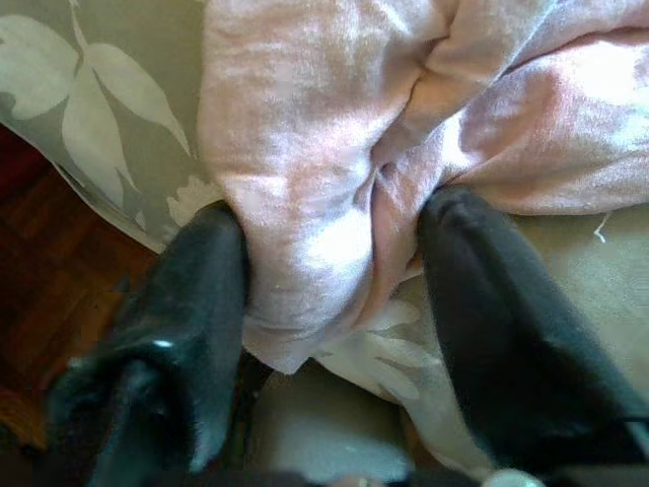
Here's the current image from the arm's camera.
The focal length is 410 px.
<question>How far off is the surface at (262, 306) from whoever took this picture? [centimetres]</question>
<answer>9.5 cm</answer>
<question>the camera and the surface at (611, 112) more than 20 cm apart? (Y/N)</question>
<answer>N</answer>
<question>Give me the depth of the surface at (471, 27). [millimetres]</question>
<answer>64 mm</answer>
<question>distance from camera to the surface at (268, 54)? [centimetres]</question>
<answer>6.7 cm</answer>
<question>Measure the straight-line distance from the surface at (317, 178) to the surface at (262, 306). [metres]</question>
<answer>0.035 m</answer>
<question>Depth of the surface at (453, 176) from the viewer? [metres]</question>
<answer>0.091 m</answer>
